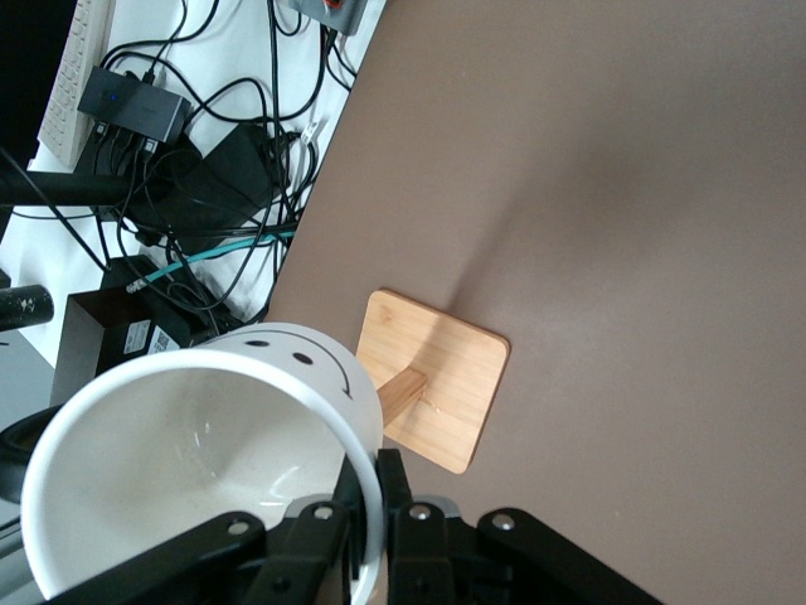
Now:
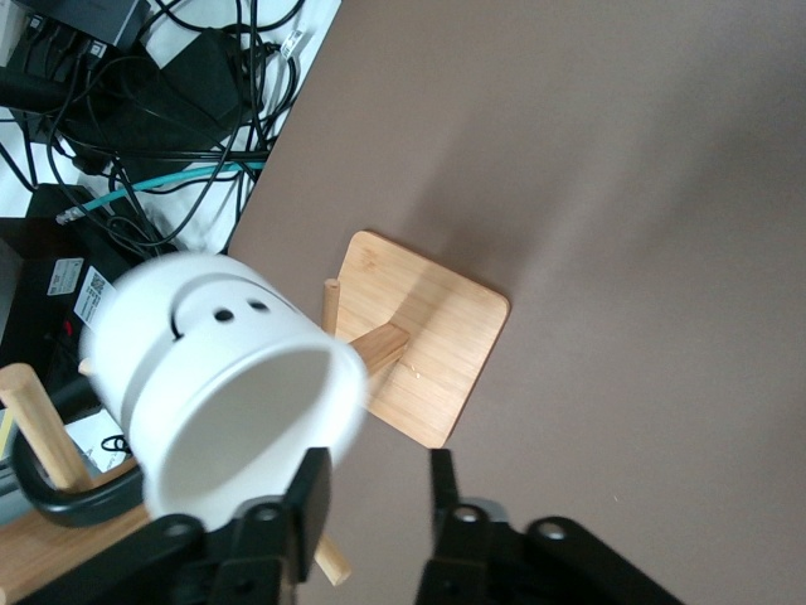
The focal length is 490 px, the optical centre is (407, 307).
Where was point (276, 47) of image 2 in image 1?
[297, 135]
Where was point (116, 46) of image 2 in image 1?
[165, 141]
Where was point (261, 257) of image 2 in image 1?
[297, 312]
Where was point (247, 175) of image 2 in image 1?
[280, 243]
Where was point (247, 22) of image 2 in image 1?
[271, 114]
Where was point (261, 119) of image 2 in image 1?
[288, 195]
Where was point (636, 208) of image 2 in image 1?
[613, 262]
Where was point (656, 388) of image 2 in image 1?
[644, 417]
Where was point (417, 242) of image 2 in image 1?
[428, 296]
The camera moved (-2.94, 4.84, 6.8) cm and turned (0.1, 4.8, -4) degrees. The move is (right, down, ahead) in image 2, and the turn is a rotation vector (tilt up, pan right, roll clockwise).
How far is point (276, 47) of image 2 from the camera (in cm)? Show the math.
In image 1: (297, 135)
Lens distortion: small
With the camera's turn undone = (297, 135) rotated by (-0.1, -4.8, 4) degrees = (266, 123)
Disparity in y = 123 - 47 = 76 px
Pixels from centre = 123 - 307 = -184 px
Depth = (focal length · move down - pixels from centre · move ahead) / disparity = (490 · 4.84 - (-184) · 6.8) / 76 = (2371.6 - (-1251.2)) / 76 = 3622.8 / 76 = 47.7 cm
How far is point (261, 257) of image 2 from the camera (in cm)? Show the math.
In image 1: (297, 312)
Lens distortion: small
With the camera's turn undone = (297, 312) rotated by (-0.1, -4.8, 4) degrees = (253, 304)
Disparity in y = 304 - 257 = 47 px
Pixels from centre = 304 - 307 = -3 px
Depth = (focal length · move down - pixels from centre · move ahead) / disparity = (490 · 4.84 - (-3) · 6.8) / 47 = (2371.6 - (-20.4)) / 47 = 2392 / 47 = 50.9 cm
